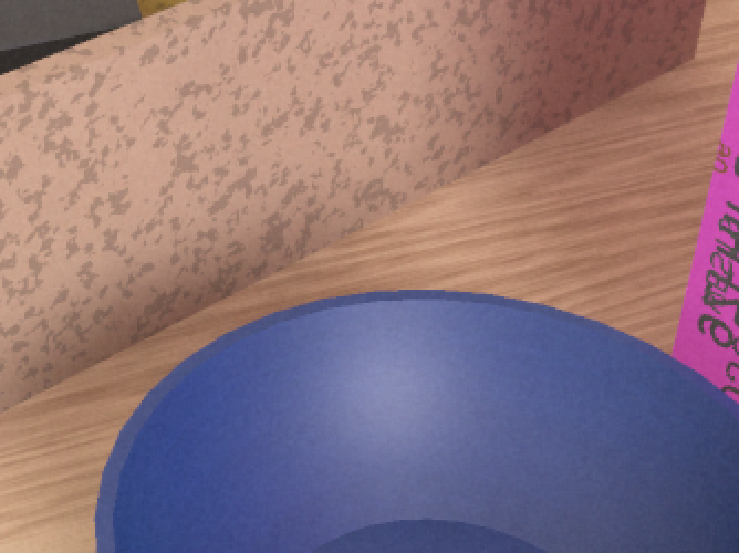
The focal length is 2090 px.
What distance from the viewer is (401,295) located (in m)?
0.399

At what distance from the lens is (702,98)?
52.9 centimetres

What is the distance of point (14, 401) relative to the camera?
0.418 m

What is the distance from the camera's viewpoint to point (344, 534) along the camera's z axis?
394 millimetres

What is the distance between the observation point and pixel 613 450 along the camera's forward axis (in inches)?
15.58

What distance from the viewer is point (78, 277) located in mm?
413

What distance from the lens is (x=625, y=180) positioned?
19.62 inches

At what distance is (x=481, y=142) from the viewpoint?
0.492 meters
